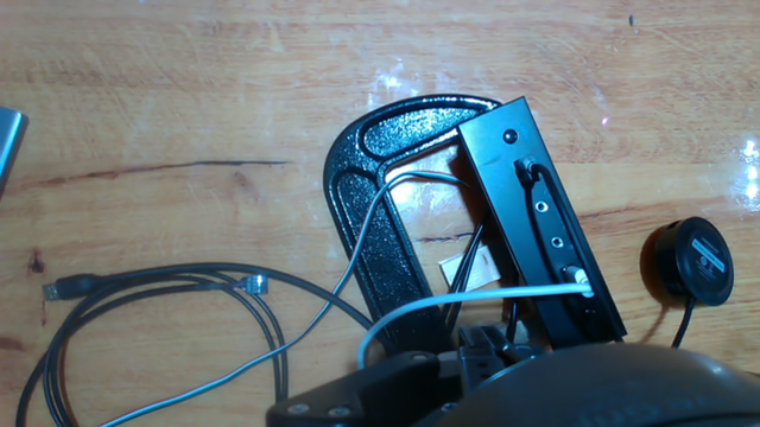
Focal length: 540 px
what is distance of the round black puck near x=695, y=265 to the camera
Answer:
That's 13.9 inches.
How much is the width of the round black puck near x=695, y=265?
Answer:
Around 2.0 inches, I'd say.
